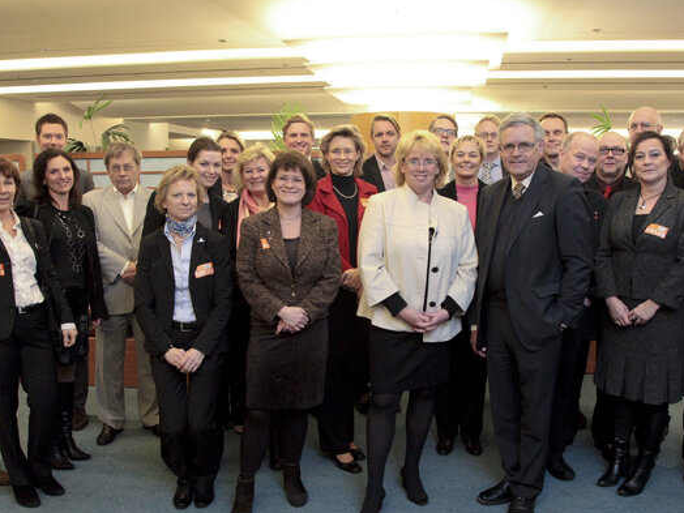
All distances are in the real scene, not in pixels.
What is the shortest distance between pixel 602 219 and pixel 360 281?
1222mm

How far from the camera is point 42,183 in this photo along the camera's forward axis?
10.3 feet

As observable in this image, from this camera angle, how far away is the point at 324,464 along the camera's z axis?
319 centimetres

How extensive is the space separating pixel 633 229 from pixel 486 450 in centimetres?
146

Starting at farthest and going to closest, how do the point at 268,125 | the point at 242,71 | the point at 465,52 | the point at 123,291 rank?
1. the point at 268,125
2. the point at 242,71
3. the point at 465,52
4. the point at 123,291

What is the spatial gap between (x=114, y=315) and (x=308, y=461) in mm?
1361

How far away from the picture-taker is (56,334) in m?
2.82

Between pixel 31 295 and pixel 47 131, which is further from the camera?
pixel 47 131

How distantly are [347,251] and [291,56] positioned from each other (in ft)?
25.2

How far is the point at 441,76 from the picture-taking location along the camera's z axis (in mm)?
8982

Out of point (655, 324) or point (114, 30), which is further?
point (114, 30)

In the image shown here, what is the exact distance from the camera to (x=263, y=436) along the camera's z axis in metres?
2.63

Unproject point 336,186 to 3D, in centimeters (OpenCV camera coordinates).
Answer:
(-3, -36, 309)

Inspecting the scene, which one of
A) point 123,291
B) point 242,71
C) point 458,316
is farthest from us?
point 242,71

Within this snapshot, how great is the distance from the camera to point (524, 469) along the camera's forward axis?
8.59 ft

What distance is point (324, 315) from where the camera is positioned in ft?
8.76

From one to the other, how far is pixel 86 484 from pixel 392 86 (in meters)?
7.77

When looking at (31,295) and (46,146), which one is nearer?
(31,295)

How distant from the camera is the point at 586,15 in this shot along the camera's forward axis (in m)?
7.36

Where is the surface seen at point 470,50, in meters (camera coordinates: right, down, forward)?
(1.70, -2.72, 8.05)

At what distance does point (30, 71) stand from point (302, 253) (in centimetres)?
1045

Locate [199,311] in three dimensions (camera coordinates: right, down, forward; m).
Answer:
(-0.63, 0.24, 2.70)

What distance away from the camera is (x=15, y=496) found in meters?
2.83
